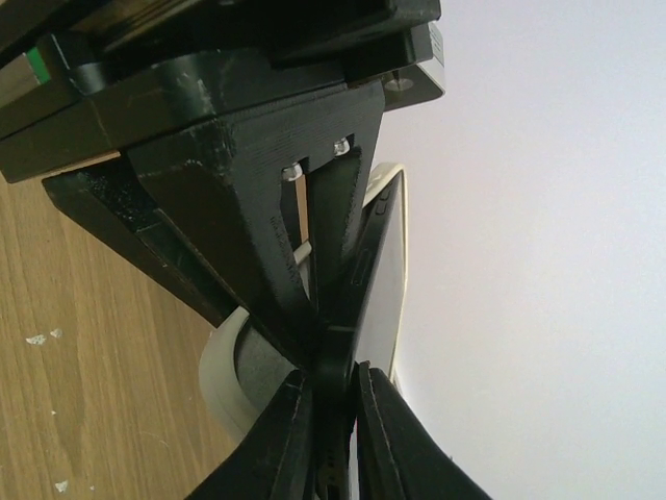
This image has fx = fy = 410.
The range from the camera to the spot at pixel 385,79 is 0.14 m.
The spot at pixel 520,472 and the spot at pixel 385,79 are 0.51 m apart.
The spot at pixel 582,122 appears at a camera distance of 0.43 m.
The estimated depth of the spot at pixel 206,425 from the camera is 0.31 m.
